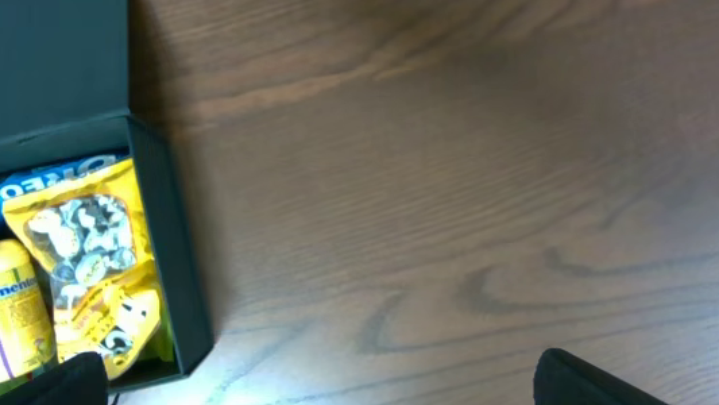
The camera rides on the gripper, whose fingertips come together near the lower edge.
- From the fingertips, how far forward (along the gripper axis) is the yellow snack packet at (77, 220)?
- 20.9cm
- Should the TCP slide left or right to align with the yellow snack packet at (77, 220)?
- Left
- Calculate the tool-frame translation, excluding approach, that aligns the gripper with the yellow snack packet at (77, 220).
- Left: 16.9cm, then down: 5.4cm
